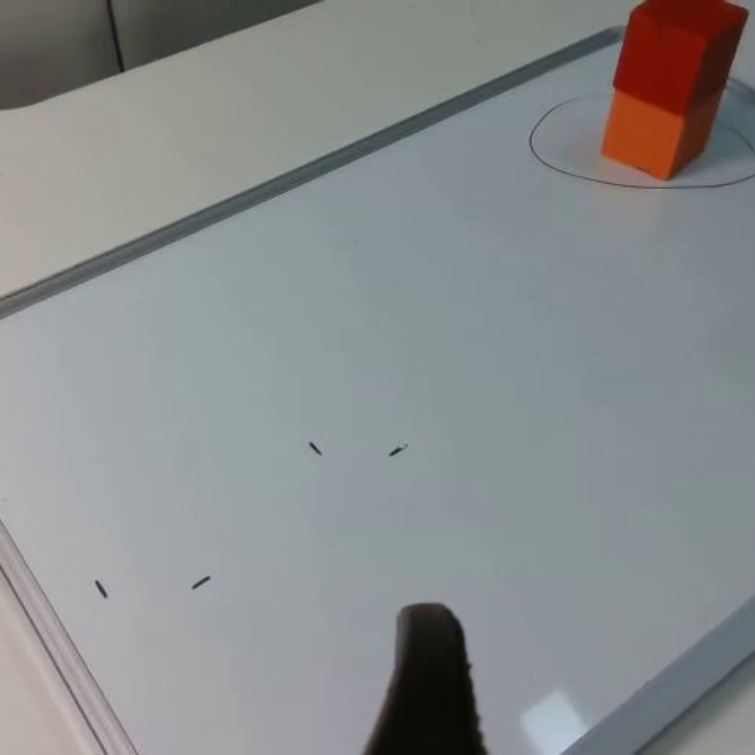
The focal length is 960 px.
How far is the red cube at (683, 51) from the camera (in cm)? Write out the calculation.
Real size ≈ 6.5 cm
Edge pixels: (626, 33), (729, 66)
Apparent size = √((729 − 626)² + (66 − 33)²) = 108 px
Distance = focal length × real size ÷ apparent size = 960 × 6.5 ÷ 108 = 57.8 cm
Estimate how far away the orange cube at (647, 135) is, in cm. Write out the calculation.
Real size ≈ 6.4 cm
Edge pixels: (604, 135), (708, 135)
Apparent size = 708 − 604 = 104 px
Distance = focal length × real size ÷ apparent size = 960 × 6.4 ÷ 104 = 59.1 cm
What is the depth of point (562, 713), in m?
0.396
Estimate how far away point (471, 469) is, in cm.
47.6
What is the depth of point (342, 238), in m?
0.598
